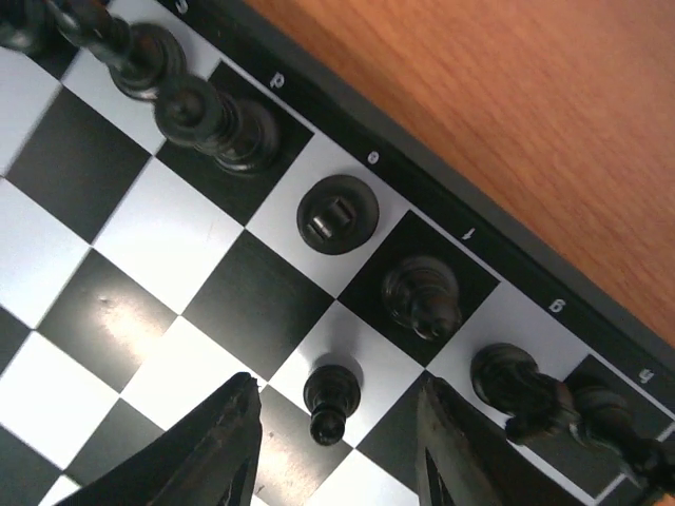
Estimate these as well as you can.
how far forward must the claw go to be level with the black pawn at 331,387
I need it in mm.

approximately 9 mm

Give me the side offset to the black pawn at 331,387, measured from the fingertips. I need it in mm.

left by 3 mm

